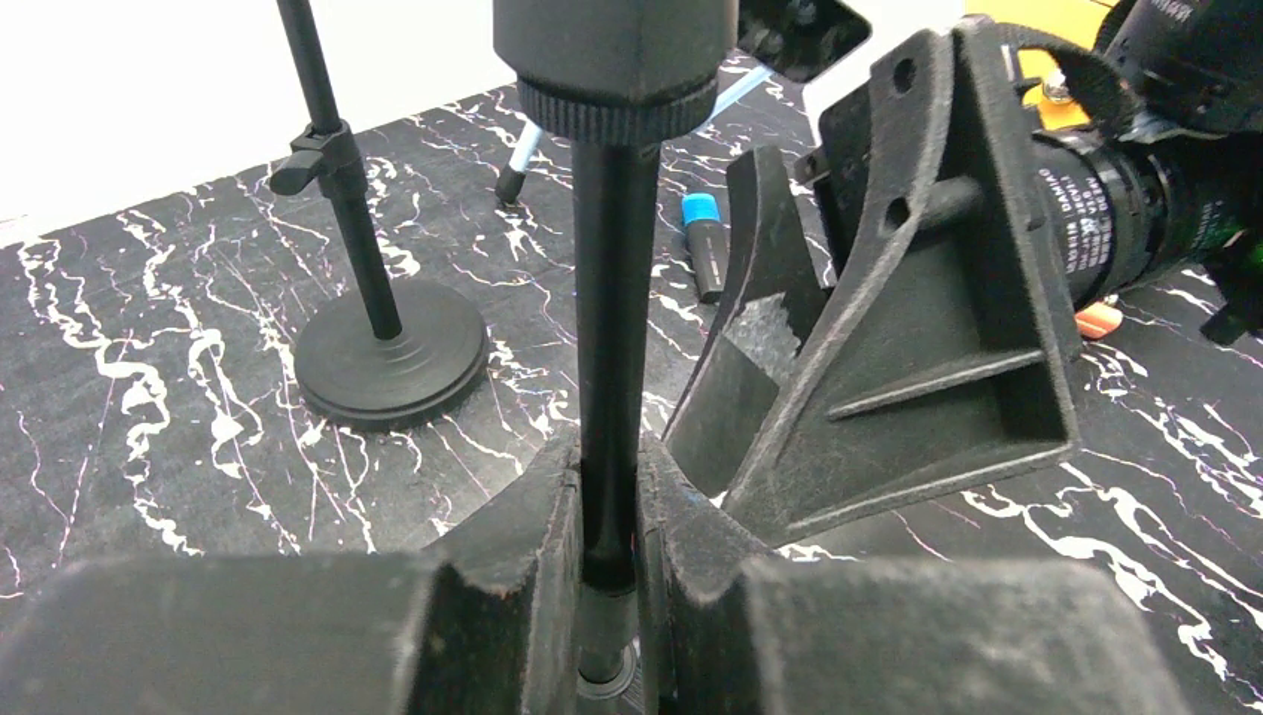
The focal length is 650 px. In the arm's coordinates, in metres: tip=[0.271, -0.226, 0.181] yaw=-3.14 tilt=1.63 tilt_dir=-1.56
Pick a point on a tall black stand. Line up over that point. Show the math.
Tall black stand: pixel (387, 365)
Going straight down, the gripper lands at: (591, 676)
Error right in the picture: about -0.120 m
Error up in the picture: about 0.157 m
Picture right, in the arm's axes = (cos(yaw), sin(yaw)) = (cos(-3.14), sin(-3.14)) = (-1.000, -0.002)
Picture up, in the arm's axes = (-sin(yaw), cos(yaw)) = (0.002, -1.000)
Move = error right * picture right + error up * picture up = -0.120 * (-1.000, -0.002) + 0.157 * (0.002, -1.000) = (0.120, -0.157) m
New position = tip + move = (0.271, -0.226) + (0.120, -0.157) = (0.391, -0.383) m
Distance to move = sqrt(0.120^2 + (-0.157)^2) = 0.198 m
Lined up already (within 0.02 m)? 0.198 >= 0.02, so no
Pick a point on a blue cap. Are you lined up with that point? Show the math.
Blue cap: pixel (699, 204)
Going straight down, the gripper lands at: (591, 676)
Error right in the picture: about 0.070 m
Error up in the picture: about 0.327 m
Picture right, in the arm's axes = (cos(yaw), sin(yaw)) = (cos(-3.14), sin(-3.14)) = (-1.000, -0.002)
Picture up, in the arm's axes = (-sin(yaw), cos(yaw)) = (0.002, -1.000)
Move = error right * picture right + error up * picture up = 0.070 * (-1.000, -0.002) + 0.327 * (0.002, -1.000) = (-0.069, -0.327) m
New position = tip + move = (0.271, -0.226) + (-0.069, -0.327) = (0.202, -0.553) m
Distance to move = sqrt((-0.069)^2 + (-0.327)^2) = 0.334 m
Lined up (within 0.02 m)? 0.334 >= 0.02, so no
